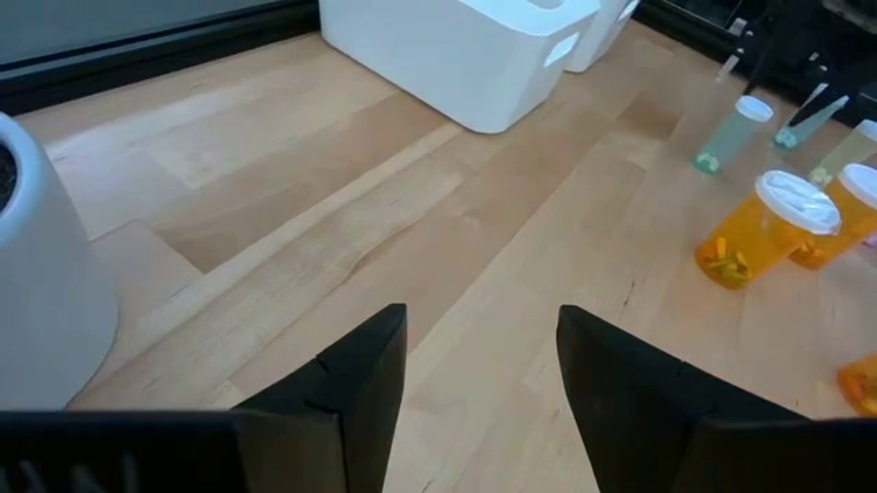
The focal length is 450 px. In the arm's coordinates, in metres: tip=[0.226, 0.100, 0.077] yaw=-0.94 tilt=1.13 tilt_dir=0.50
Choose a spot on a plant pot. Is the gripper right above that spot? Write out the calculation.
Plant pot: pixel (59, 307)
Going straight down, the gripper lands at: (407, 448)
Gap right in the picture ≈ -0.117 m
Gap up in the picture ≈ 0.016 m
Picture right, in the arm's axes = (cos(yaw), sin(yaw)) = (cos(-0.94), sin(-0.94)) = (0.590, -0.808)
Picture up, in the arm's axes = (-sin(yaw), cos(yaw)) = (0.808, 0.590)
Move = gap right × picture right + gap up × picture up = -0.117 × (0.590, -0.808) + 0.016 × (0.808, 0.590) = (-0.056, 0.104) m
New position = tip + move = (0.226, 0.100) + (-0.056, 0.104) = (0.170, 0.204) m
Length of the move = √((-0.056)² + 0.104²) = 0.118 m
Lined up (within 0.02 m)? 0.118 ≥ 0.02, so no
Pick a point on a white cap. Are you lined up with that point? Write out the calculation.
White cap: pixel (799, 203)
Going straight down, the gripper lands at: (407, 448)
Gap right in the picture ≈ 0.198 m
Gap up in the picture ≈ 0.125 m
Picture right, in the arm's axes = (cos(yaw), sin(yaw)) = (cos(-0.94), sin(-0.94)) = (0.590, -0.808)
Picture up, in the arm's axes = (-sin(yaw), cos(yaw)) = (0.808, 0.590)
Move = gap right × picture right + gap up × picture up = 0.198 × (0.590, -0.808) + 0.125 × (0.808, 0.590) = (0.218, -0.086) m
New position = tip + move = (0.226, 0.100) + (0.218, -0.086) = (0.444, 0.014) m
Length of the move = √(0.218² + (-0.086)²) = 0.234 m
Lined up (within 0.02 m)? 0.234 ≥ 0.02, so no
